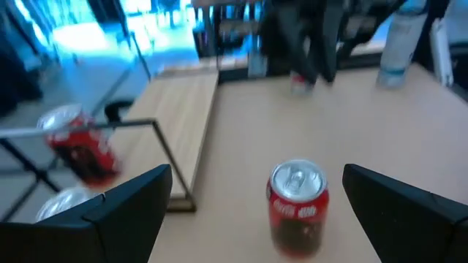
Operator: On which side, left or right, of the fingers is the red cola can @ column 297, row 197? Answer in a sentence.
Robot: To bring the tool in line with the red cola can @ column 297, row 197, nudge it right.
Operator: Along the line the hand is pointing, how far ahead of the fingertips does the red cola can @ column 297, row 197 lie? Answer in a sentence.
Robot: The axial distance from the jaws to the red cola can @ column 297, row 197 is 92 mm.
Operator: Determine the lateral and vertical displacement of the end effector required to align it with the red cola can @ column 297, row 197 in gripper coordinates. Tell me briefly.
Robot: Move the gripper 47 mm right and 76 mm down.
